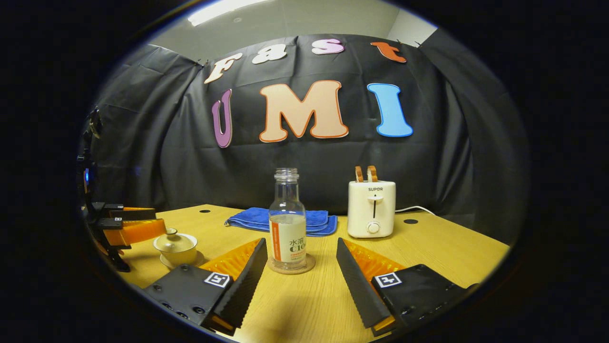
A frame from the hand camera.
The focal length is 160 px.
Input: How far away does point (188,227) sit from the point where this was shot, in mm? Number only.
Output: 375
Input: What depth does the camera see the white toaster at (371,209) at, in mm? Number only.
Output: 329
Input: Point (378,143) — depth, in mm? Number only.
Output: 520
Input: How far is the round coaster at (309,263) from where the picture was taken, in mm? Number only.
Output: 243
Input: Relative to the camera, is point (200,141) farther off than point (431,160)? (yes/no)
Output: Yes.
